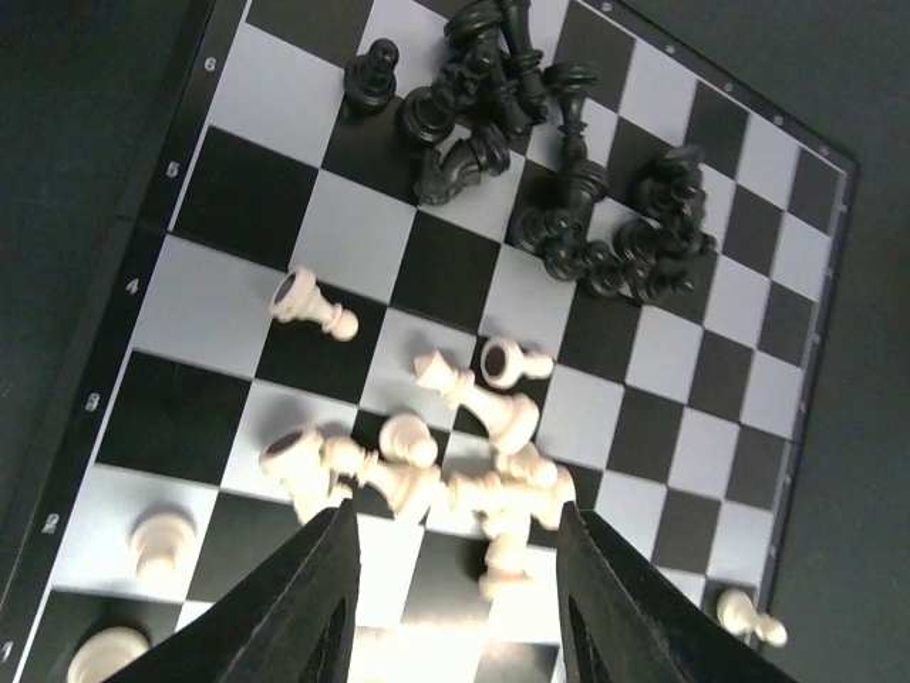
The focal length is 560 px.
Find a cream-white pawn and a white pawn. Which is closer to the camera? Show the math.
Cream-white pawn: pixel (509, 419), depth ≈ 17.0 cm
White pawn: pixel (299, 299), depth ≈ 14.8 cm
Compare the depths: 14.8 < 17.0
Closer to the camera: white pawn
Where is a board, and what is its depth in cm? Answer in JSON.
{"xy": [674, 401], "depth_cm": 21.6}
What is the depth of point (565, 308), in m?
0.197
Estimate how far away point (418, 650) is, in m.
0.176
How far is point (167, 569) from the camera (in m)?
0.129
